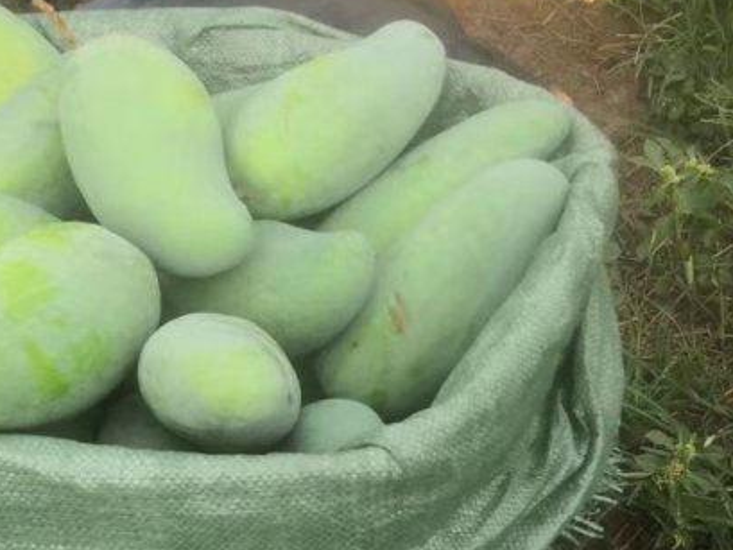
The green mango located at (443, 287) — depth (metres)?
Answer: 1.220 metres
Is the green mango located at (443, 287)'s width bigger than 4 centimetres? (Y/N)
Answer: Y
